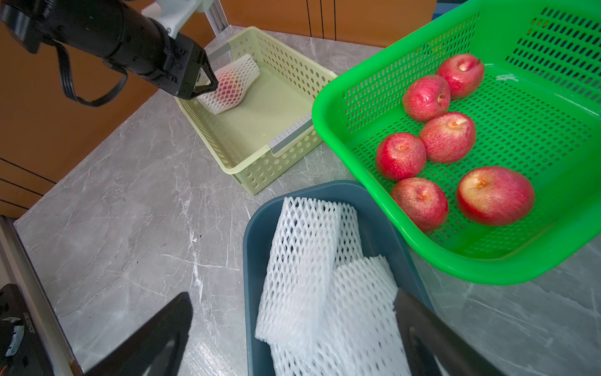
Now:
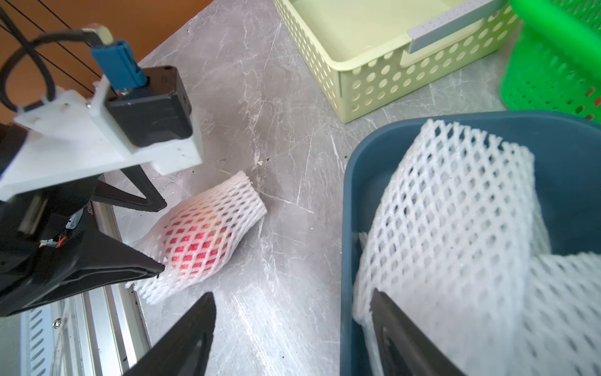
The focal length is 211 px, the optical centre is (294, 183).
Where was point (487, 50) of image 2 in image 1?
hidden
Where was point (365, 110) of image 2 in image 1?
[265, 184]
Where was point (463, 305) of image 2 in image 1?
[303, 306]
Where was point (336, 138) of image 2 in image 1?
[249, 207]
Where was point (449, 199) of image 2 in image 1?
[302, 244]
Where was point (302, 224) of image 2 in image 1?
[232, 281]
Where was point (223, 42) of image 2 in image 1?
[153, 142]
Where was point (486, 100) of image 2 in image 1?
[336, 163]
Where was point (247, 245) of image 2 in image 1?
hidden
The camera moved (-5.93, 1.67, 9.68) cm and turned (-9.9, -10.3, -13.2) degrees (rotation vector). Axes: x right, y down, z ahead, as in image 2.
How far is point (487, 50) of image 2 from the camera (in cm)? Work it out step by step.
In image 1: hidden, so can't triangulate
Estimated depth ≈ 22.8 cm
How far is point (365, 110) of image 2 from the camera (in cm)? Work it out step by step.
In image 1: (265, 184)
Lens distortion: small
Without the rotation = (265, 184) rotated by (9.9, 10.3, 13.2) degrees = (307, 145)
Parallax in x = 307 − 365 = -58 px
Pixels from centre = 307 − 294 = 13 px
Depth = (focal length × move right − pixels from centre × move ahead) ÷ parallax = (211 × (-5.93) − 13 × 9.68) ÷ (-58) = (-1251.23 − 125.84) ÷ (-58) = -1377.07 ÷ (-58) = 23.7 cm
